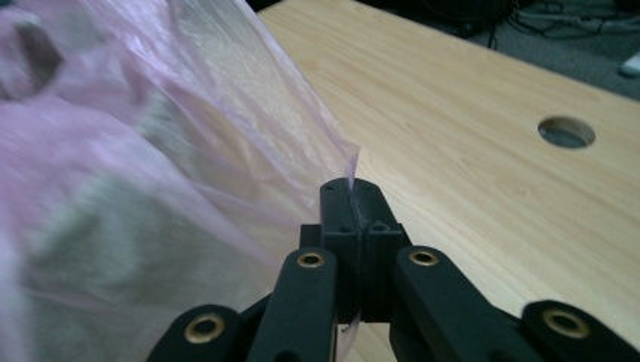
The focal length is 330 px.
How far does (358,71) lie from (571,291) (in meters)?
0.34

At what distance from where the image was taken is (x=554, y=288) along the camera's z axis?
24.0cm

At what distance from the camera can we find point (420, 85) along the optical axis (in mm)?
416

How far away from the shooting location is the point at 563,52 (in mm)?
1464

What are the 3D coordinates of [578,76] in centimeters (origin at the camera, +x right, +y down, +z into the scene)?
(107.7, -43.5, 135.1)

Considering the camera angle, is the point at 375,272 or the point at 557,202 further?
the point at 557,202

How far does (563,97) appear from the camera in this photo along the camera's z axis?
36.4 cm

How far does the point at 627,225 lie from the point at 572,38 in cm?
171.3

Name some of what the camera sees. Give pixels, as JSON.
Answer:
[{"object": "bag", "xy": [248, 151]}]

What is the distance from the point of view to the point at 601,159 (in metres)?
0.30

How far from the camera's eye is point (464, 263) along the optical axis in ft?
0.86

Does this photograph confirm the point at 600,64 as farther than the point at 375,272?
Yes

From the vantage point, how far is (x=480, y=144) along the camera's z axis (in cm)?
34.0

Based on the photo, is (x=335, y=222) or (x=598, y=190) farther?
(x=598, y=190)

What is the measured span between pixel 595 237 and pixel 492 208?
0.08 metres

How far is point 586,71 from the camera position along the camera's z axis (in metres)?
1.36

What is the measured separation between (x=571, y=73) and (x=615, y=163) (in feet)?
4.58

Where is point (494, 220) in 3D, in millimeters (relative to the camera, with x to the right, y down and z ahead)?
(151, 35, 282)
